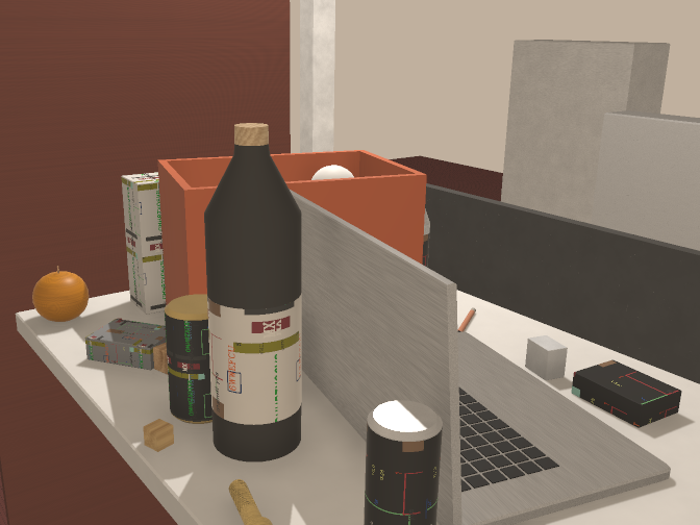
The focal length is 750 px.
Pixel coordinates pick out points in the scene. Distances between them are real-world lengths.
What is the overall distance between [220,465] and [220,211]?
0.241 meters

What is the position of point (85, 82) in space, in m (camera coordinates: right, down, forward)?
(-0.441, -0.300, 1.237)

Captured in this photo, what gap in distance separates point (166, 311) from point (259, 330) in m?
0.132

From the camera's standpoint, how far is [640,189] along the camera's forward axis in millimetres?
1901

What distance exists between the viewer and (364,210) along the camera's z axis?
91.3 cm

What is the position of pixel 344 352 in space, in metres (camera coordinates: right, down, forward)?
(-0.006, 0.090, 0.749)

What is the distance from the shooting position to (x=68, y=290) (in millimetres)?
995

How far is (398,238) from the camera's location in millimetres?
943

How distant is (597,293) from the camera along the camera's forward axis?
110.7 cm

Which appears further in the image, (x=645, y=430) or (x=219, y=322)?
(x=645, y=430)

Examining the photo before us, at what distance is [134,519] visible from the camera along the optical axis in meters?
1.514

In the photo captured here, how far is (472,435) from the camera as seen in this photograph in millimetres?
741

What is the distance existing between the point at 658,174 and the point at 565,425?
1.272 m

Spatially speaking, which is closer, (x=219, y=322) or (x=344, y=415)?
(x=219, y=322)

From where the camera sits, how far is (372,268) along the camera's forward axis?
0.642 meters

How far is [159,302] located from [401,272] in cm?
56.8

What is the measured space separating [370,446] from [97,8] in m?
0.981

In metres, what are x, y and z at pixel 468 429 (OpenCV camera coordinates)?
(0.117, 0.166, 0.751)

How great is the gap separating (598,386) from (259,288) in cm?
40.3

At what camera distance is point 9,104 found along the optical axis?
3.849 ft
